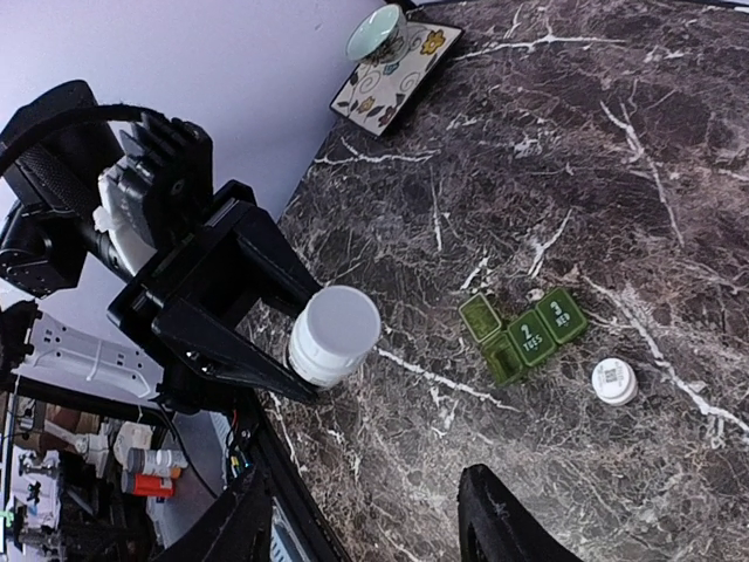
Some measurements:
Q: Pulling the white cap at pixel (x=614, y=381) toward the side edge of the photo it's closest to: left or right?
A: right
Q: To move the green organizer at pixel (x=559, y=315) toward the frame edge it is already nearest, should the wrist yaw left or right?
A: left
